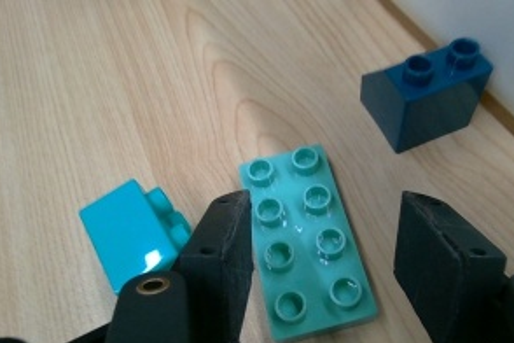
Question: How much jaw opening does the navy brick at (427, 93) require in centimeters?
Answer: 4.3 centimeters.

